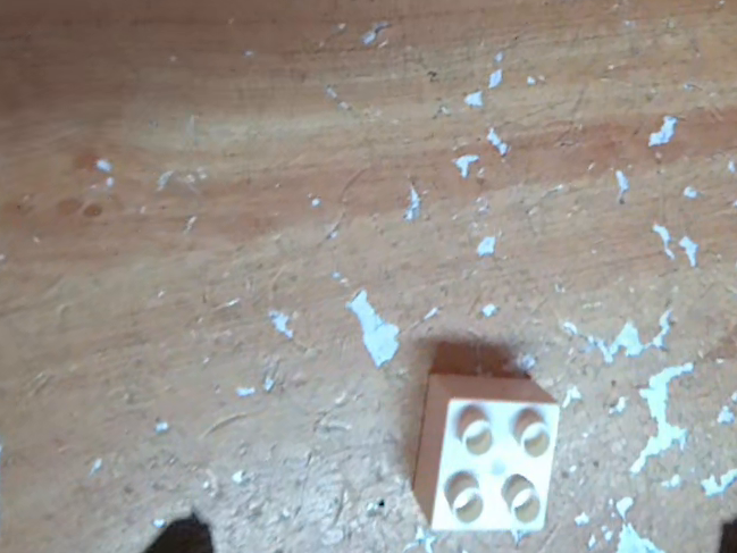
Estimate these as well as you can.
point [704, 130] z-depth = 9 inches
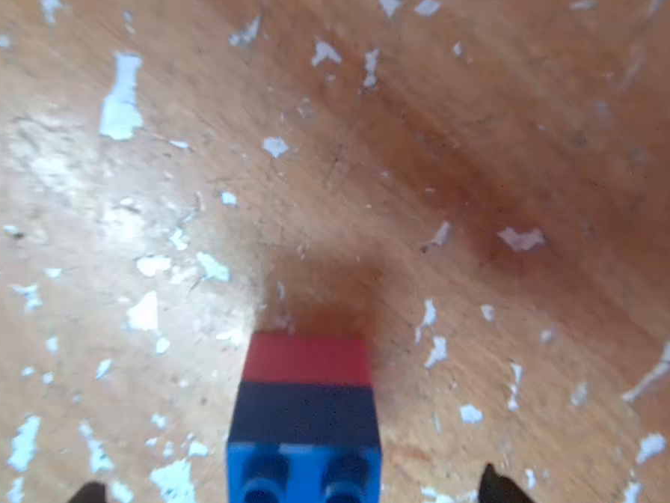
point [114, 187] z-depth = 5 inches
